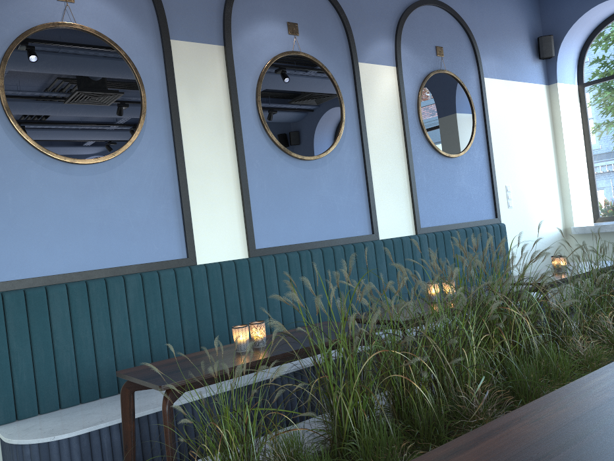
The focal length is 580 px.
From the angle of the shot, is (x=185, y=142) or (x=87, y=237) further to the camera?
(x=185, y=142)

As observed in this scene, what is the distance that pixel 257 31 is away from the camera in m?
4.39

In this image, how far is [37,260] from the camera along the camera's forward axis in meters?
3.34

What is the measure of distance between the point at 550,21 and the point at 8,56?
5887 millimetres

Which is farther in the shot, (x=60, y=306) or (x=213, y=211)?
(x=213, y=211)

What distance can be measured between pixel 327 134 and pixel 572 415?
3572mm

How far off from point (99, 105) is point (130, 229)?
784 millimetres

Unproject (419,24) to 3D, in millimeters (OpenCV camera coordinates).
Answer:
(1064, -1946, 5537)

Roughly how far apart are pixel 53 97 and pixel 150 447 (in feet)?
6.79

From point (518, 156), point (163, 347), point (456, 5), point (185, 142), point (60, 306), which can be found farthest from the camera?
point (518, 156)

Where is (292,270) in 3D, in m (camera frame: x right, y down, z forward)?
(-0.11, 0.29, 4.32)

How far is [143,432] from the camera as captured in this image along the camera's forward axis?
3060 millimetres

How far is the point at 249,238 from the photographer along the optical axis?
13.7 ft

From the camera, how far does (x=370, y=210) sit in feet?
16.2

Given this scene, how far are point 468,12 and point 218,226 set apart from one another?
147 inches

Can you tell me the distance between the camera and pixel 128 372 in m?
2.56

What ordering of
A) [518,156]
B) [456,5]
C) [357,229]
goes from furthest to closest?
1. [518,156]
2. [456,5]
3. [357,229]

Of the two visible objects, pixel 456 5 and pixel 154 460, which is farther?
pixel 456 5

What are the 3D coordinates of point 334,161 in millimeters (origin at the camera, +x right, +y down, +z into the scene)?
(228, -558, 4763)

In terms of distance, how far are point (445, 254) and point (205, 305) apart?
8.14 feet

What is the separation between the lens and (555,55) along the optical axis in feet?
22.2

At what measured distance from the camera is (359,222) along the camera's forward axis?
4875mm

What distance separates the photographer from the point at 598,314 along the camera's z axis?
304 cm
